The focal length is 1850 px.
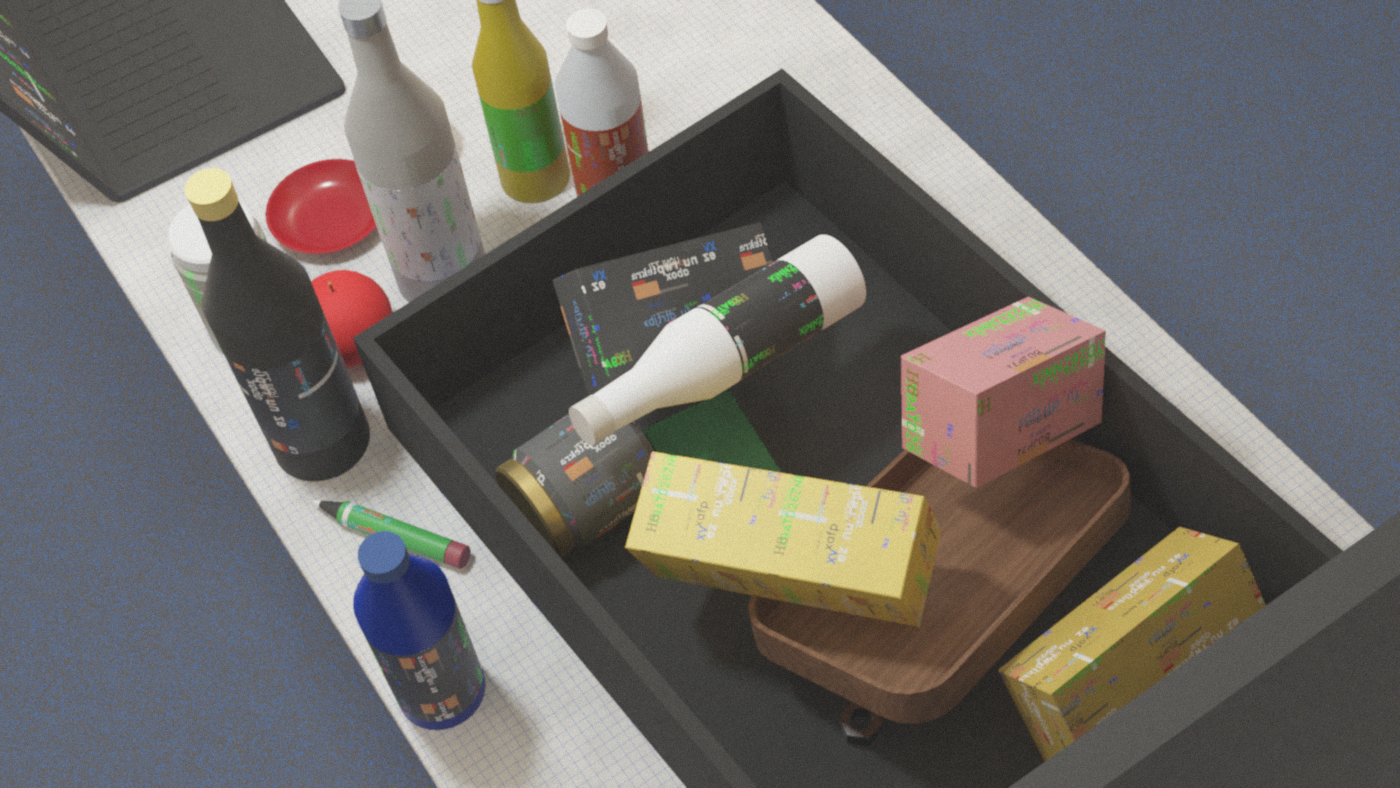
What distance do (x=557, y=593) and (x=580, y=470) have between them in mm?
101

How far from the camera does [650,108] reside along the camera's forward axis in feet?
5.258

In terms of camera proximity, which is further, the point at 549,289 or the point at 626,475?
the point at 549,289

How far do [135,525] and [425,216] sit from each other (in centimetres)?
121.3

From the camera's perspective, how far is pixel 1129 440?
130.7cm

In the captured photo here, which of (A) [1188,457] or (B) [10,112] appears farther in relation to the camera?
(B) [10,112]

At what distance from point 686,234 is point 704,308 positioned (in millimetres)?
223

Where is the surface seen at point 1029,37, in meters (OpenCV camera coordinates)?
(0.502, -0.543, 2.818)

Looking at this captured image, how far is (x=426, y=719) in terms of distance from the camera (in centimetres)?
127.4

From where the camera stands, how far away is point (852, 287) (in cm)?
132.0

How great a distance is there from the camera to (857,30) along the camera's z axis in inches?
112.31

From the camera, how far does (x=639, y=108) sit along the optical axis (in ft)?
4.728

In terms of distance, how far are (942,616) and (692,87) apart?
0.585 meters

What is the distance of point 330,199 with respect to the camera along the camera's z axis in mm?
1566

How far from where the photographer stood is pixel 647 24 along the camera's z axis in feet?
5.447

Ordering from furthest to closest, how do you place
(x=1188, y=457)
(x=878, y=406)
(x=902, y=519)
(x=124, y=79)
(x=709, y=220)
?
(x=124, y=79)
(x=709, y=220)
(x=878, y=406)
(x=1188, y=457)
(x=902, y=519)

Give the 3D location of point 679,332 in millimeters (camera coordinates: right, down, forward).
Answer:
(-14, -42, 1274)
